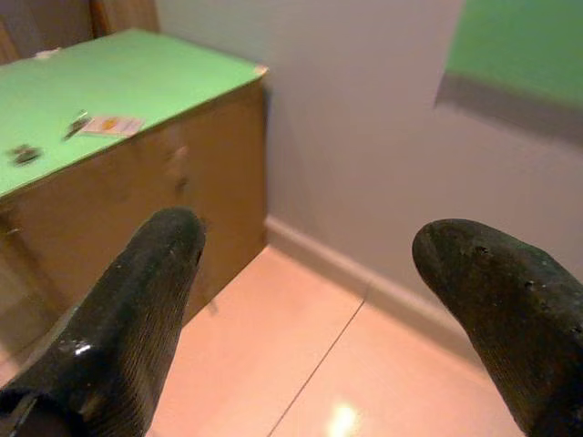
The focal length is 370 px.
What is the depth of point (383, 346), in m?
0.837
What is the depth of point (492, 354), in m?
0.077
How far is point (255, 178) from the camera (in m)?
0.854
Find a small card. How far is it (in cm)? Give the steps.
Position in the image: (102, 125)
Edge pixels: (86, 123), (141, 127)
Size in pixels = √((141 − 86)² + (127 − 123)²) = 55 px
Actual size ≈ 8.3 cm
Distance from the camera = focal length × actual size / size in pixels = 370 × 8.3 / 55 = 55.8 cm
